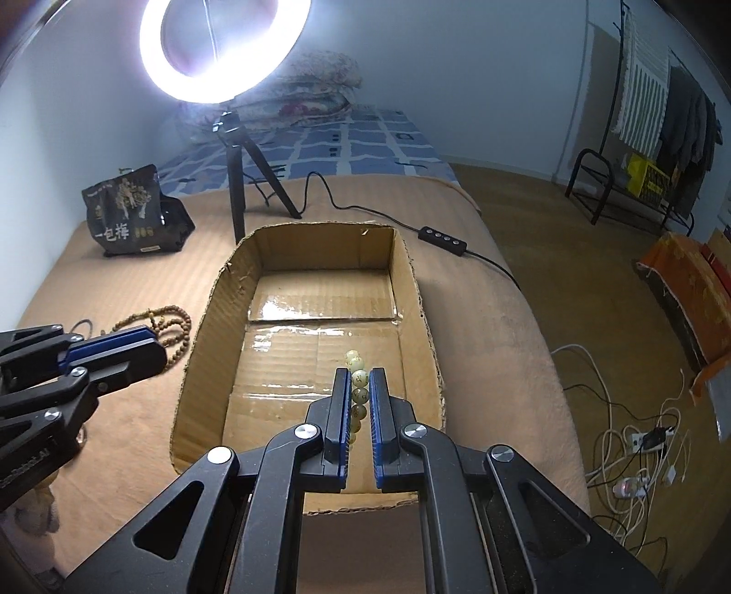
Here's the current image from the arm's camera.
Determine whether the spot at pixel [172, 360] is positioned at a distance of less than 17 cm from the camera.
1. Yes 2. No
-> 2
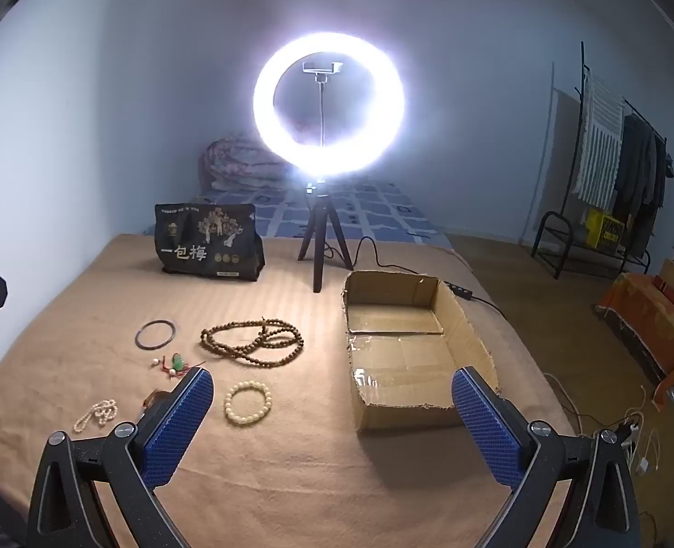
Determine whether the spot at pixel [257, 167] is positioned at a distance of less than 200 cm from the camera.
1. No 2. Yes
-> 2
